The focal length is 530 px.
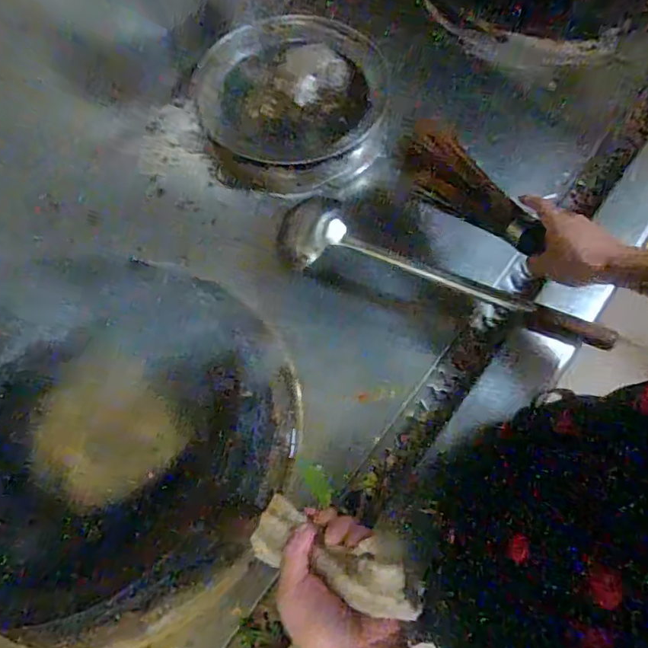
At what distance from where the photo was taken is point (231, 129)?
33.38 inches

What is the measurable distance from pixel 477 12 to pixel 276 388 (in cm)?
75.1

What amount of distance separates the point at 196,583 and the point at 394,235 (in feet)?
1.689

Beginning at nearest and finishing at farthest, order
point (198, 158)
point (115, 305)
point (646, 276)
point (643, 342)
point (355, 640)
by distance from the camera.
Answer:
point (355, 640) → point (646, 276) → point (643, 342) → point (115, 305) → point (198, 158)

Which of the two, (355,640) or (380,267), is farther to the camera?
(380,267)

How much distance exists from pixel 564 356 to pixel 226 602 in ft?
1.630

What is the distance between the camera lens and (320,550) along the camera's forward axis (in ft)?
1.277

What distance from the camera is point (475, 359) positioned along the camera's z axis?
2.263ft

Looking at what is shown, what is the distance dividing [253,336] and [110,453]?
0.739 ft

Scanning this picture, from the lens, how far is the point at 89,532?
62.6cm

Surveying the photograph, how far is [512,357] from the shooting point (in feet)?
2.217

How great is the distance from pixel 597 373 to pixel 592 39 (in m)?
0.623

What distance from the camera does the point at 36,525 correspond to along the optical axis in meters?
0.618

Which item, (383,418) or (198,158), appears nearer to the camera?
(383,418)

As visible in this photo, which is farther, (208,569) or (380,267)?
(380,267)

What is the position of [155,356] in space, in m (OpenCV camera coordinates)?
(-0.221, 0.043, 0.713)

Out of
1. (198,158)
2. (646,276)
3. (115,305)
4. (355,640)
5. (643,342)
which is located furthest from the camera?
(198,158)

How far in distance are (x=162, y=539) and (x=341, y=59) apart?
0.767 meters

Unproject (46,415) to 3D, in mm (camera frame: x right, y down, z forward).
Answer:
(-330, 108, 652)

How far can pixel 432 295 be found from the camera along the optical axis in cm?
70.8

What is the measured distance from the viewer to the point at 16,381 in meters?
0.657

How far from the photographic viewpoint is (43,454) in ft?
2.088

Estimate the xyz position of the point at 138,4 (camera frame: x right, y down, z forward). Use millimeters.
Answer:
(-282, -488, 818)
